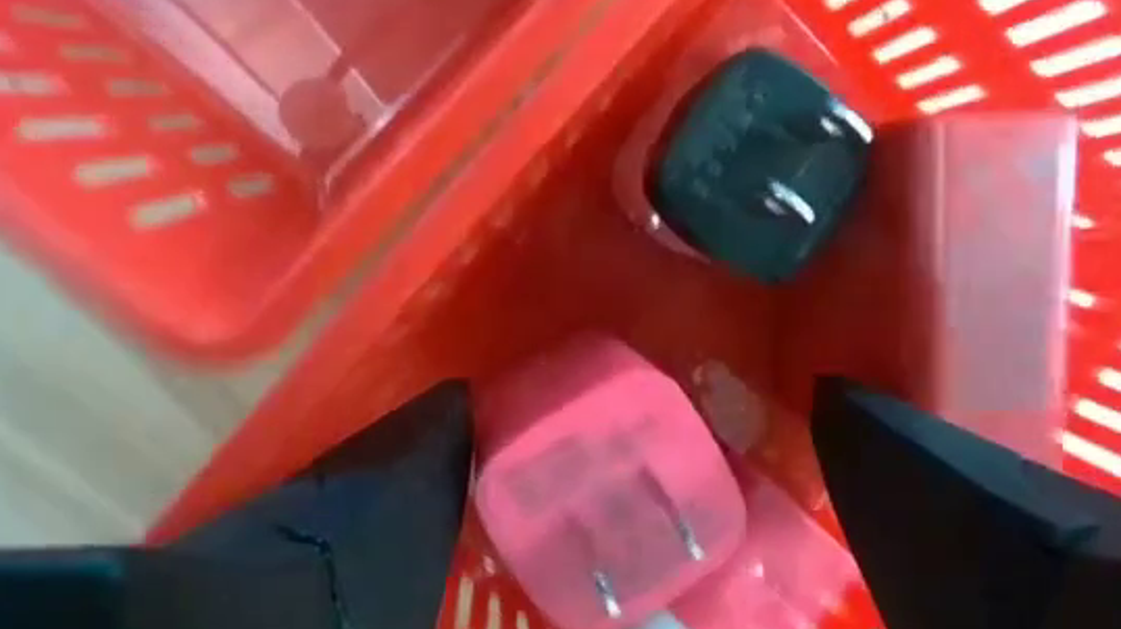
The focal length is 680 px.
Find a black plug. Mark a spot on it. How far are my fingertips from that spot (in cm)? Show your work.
Where the fingertips would meet: at (657, 401), depth ≈ 10.9 cm
Black plug: at (759, 159), depth ≈ 9.9 cm
Forward = object depth − fingertip depth = 9.9 − 10.9 = -1.0 cm
Right of the fingertips ≈ 1.4 cm
Down from the fingertips ≈ -3.7 cm
Total distance = √(forward² + right² + down²) = √((-1.0)² + 1.4² + (-3.7)²) = 4.1 cm
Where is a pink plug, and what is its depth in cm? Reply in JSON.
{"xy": [611, 484], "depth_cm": 9.0}
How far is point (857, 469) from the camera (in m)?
0.091
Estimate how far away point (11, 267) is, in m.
0.113
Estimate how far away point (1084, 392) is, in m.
0.137
